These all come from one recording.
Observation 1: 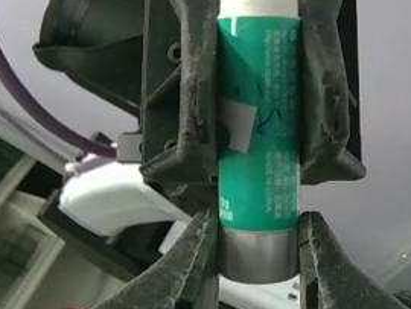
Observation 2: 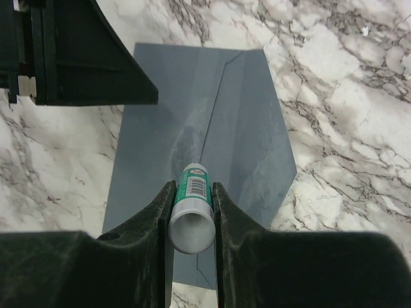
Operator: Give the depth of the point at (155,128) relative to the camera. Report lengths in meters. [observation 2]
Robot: around 0.240 meters
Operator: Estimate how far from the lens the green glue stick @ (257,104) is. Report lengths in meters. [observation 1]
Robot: around 0.127 meters
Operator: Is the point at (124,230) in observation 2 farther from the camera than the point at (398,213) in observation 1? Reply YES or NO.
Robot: NO
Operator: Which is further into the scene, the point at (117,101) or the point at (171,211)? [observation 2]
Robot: the point at (117,101)
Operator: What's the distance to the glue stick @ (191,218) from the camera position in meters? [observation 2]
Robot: around 0.106 meters
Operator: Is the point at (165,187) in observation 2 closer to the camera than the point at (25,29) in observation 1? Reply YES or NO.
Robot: YES
